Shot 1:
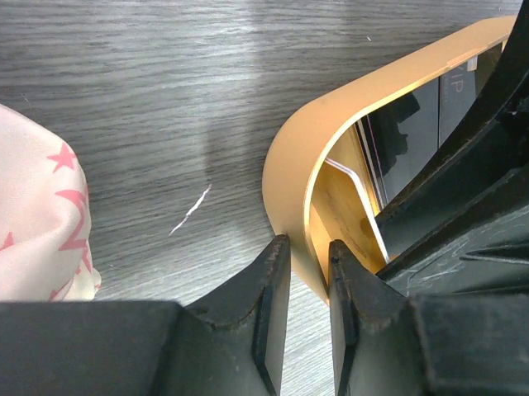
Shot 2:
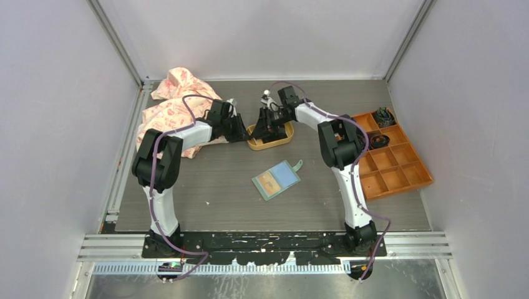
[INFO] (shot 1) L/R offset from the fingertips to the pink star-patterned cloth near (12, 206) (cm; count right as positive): -7
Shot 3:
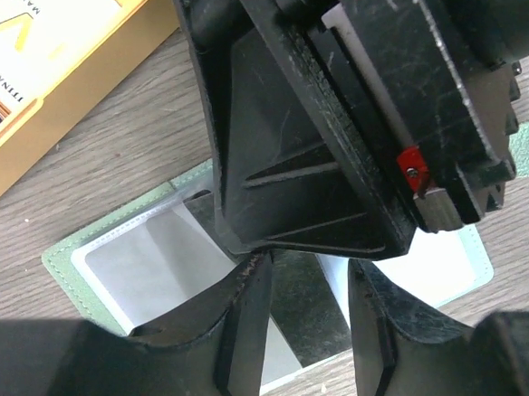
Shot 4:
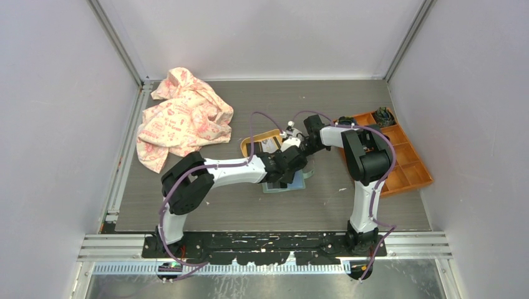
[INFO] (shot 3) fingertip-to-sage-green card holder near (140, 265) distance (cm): 7
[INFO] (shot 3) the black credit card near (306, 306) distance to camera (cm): 16
